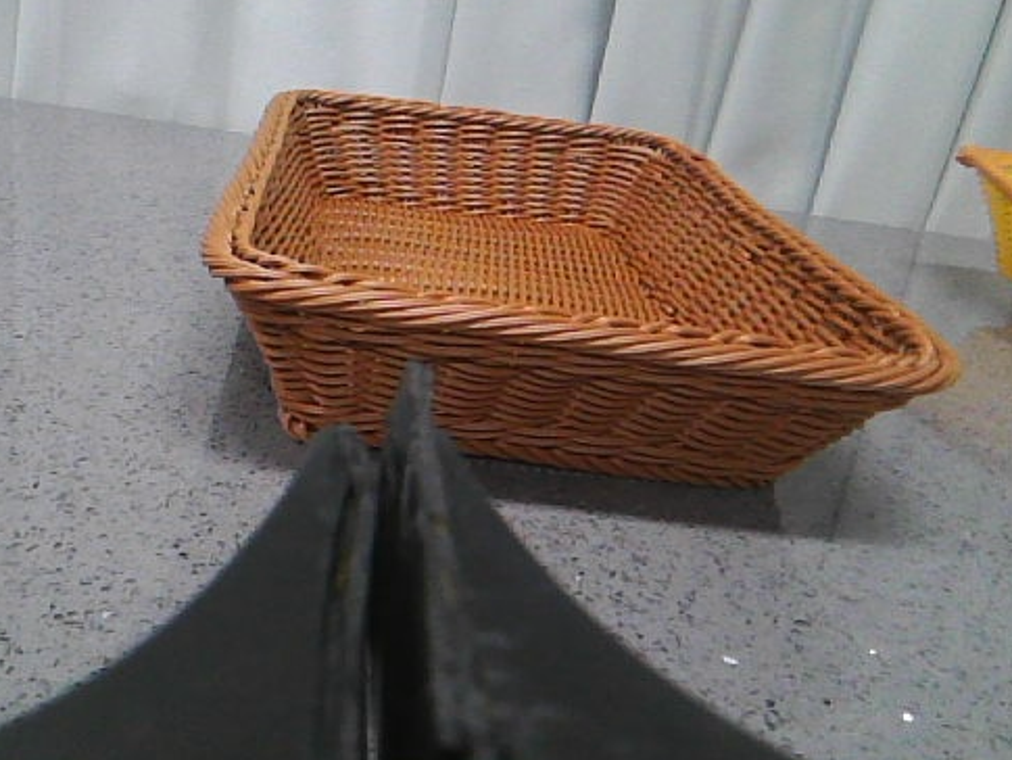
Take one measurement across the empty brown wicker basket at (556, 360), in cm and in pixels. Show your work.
True size ≈ 23.8 cm
Edges: (204, 252), (936, 335)
Size in the image = sqrt((936 - 204)^2 + (335 - 252)^2) = 737 px
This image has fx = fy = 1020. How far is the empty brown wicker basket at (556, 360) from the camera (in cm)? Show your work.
Depth = focal length * true size / size in the image = 1020 * 23.8 / 737 = 32.9 cm
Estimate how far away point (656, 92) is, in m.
0.77
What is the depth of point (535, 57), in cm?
76.4
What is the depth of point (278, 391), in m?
0.33
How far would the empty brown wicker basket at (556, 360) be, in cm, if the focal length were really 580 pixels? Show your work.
Depth = focal length * true size / size in the image = 580 * 23.8 / 737 = 18.7 cm
